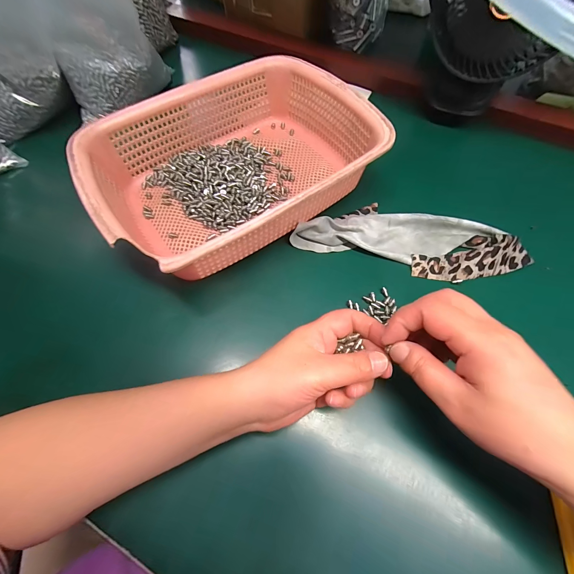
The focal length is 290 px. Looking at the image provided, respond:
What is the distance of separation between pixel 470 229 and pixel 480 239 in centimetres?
1.6

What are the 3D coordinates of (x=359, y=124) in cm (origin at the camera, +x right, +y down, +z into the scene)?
(8.1, -18.3, 32.4)

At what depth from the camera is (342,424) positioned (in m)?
0.244

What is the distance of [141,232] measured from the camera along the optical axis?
315 mm

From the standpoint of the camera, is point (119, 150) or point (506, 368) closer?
point (506, 368)

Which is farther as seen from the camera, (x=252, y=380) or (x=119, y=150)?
(x=119, y=150)

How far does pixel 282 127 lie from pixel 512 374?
391 mm

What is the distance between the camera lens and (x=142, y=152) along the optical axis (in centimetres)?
34.3

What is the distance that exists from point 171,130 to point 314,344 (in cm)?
31.0

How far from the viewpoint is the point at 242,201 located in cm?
34.0

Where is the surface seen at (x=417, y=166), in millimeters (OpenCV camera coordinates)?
(224, -208, 495)

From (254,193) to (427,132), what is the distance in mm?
313

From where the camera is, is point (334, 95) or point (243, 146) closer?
point (334, 95)

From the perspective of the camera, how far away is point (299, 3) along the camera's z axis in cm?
43.5

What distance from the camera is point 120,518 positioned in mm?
205

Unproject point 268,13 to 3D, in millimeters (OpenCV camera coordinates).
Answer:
(-30, -440, 464)

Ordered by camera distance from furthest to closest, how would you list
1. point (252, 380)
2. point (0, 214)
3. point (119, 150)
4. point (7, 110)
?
point (0, 214) → point (7, 110) → point (119, 150) → point (252, 380)

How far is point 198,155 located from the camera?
366 mm

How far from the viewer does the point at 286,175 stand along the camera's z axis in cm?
36.8

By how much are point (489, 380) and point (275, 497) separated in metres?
0.175

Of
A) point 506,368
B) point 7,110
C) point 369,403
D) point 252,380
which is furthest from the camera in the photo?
point 7,110

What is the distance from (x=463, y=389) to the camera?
174 millimetres

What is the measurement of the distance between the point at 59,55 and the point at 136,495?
48.4 centimetres
